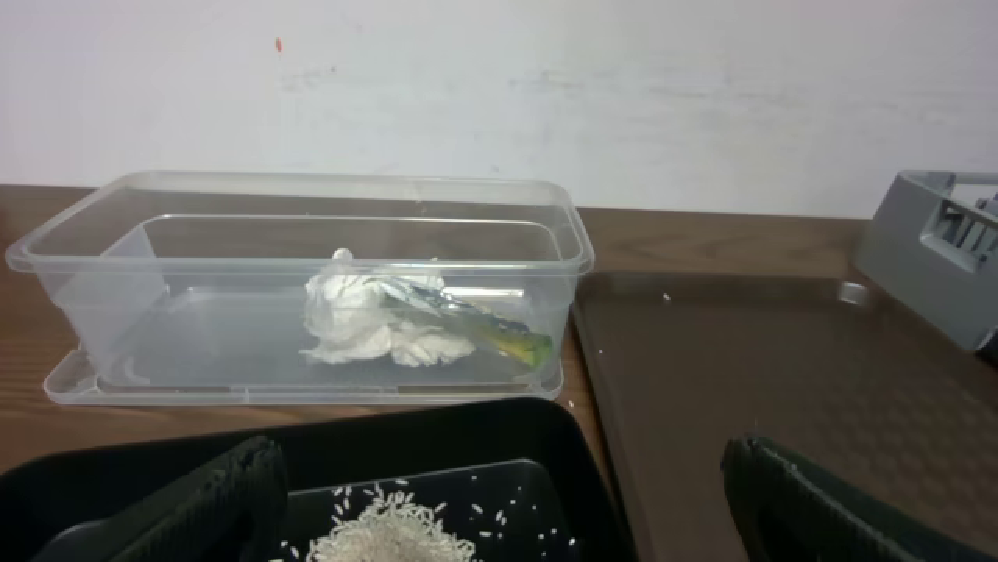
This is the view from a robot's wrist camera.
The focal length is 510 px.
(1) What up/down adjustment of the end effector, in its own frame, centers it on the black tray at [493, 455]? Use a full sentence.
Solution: The up/down move of the end effector in its own frame that lines it up with the black tray at [493, 455] is 14 cm down.
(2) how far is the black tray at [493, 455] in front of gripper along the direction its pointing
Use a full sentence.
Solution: The forward distance from the fingertips along the gripper's axis to the black tray at [493, 455] is 14 cm.
